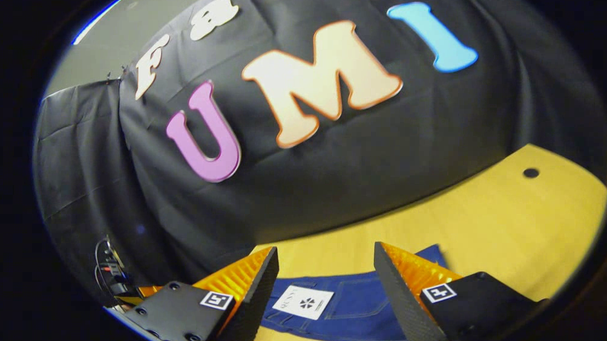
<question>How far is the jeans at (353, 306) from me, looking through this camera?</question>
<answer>27.6 centimeters</answer>
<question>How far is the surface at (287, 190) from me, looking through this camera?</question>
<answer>58.3 centimeters</answer>
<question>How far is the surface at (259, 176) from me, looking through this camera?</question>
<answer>58.1 centimeters</answer>
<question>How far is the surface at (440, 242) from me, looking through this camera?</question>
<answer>32.4 centimeters</answer>
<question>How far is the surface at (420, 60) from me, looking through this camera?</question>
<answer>36.9 centimeters</answer>
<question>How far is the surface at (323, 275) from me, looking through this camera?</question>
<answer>42.6 centimeters</answer>
